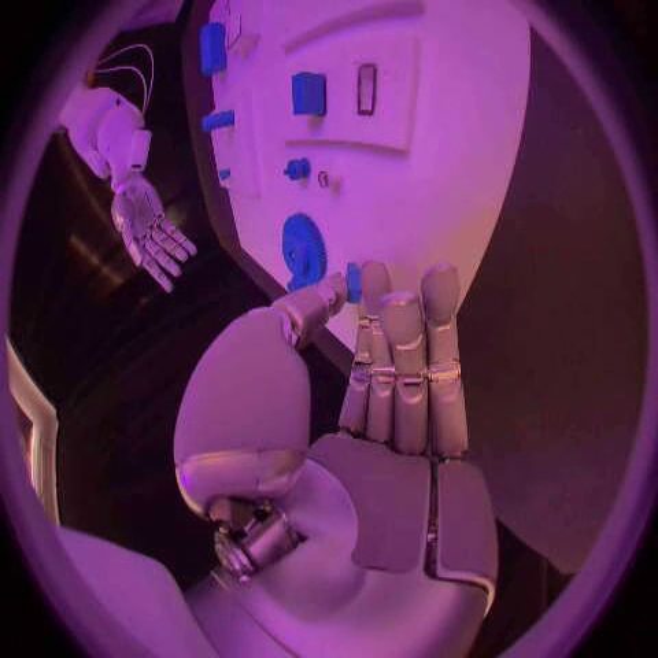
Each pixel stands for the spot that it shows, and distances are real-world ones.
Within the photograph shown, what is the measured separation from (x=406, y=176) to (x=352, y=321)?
0.128 m

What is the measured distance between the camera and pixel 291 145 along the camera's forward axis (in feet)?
0.445

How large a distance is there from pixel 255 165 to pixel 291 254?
10.5 cm

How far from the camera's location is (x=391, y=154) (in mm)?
90

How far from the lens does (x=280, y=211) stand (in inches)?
7.80

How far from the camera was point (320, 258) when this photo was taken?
6.94 inches

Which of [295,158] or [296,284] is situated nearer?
[295,158]

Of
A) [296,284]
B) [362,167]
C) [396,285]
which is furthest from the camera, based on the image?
[296,284]

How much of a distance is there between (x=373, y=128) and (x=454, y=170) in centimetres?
4.9

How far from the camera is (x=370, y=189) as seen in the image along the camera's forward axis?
0.372ft

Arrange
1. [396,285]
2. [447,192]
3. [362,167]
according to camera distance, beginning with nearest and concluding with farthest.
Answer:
1. [447,192]
2. [362,167]
3. [396,285]

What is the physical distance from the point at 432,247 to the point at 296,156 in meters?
0.132

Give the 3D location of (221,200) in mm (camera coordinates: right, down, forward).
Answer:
(-248, -232, 335)

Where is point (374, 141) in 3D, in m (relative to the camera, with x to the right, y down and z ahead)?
(0.025, -0.089, 0.086)

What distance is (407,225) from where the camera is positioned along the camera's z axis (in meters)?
0.109

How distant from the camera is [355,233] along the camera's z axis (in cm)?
14.2

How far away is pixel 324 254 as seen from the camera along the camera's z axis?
6.95 inches

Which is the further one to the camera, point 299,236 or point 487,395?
point 299,236

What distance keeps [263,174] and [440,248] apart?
0.657 ft

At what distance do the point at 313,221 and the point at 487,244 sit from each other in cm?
14.7

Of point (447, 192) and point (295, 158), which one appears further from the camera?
point (295, 158)

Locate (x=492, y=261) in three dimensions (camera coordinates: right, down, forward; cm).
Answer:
(9.3, -3.2, 8.0)

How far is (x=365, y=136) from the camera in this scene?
88mm
